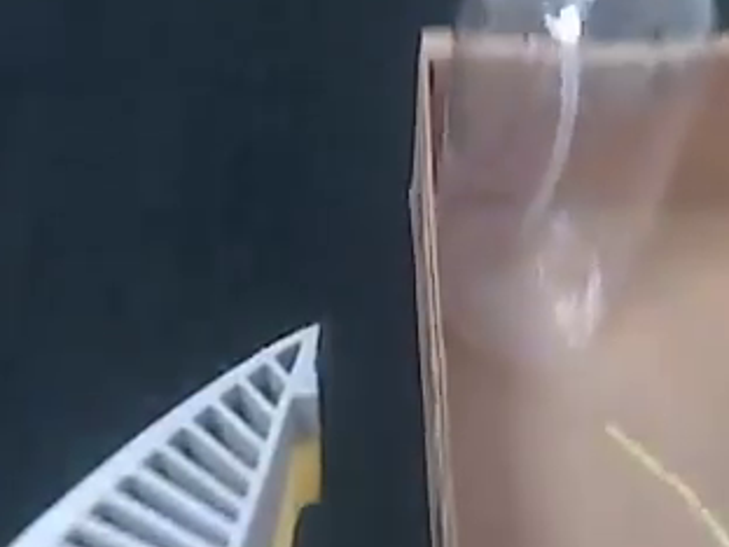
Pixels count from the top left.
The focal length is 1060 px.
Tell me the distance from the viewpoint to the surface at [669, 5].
5.9 in

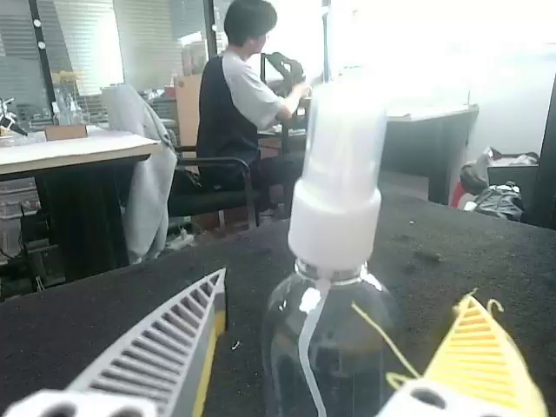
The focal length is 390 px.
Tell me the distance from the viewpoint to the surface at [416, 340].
9.4 in

